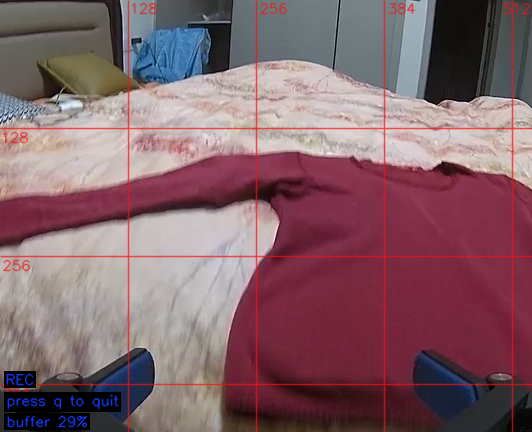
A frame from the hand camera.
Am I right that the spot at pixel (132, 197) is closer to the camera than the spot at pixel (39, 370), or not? No.
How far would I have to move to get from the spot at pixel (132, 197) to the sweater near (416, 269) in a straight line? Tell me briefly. ~323 mm
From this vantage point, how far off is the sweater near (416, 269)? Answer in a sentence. It's roughly 350 mm from the lens.
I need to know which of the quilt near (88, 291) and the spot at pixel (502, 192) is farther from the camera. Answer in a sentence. I'd go with the spot at pixel (502, 192).
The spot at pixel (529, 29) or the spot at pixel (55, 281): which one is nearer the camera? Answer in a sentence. That would be the spot at pixel (55, 281).
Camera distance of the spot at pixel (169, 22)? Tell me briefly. Estimated at 2819 mm.
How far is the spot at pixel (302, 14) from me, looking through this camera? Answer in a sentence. The depth is 2742 mm.
